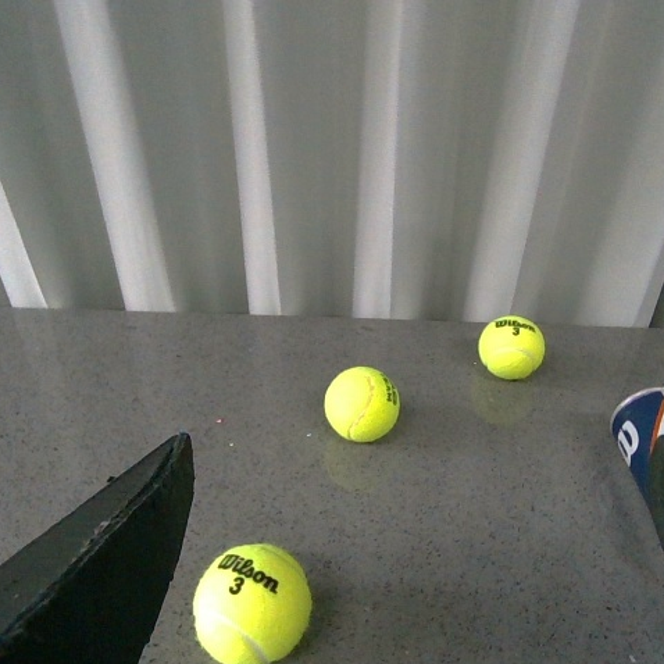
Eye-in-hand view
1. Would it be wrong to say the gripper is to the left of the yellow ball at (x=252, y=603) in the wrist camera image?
Yes
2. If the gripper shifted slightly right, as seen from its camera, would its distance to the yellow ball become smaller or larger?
Larger
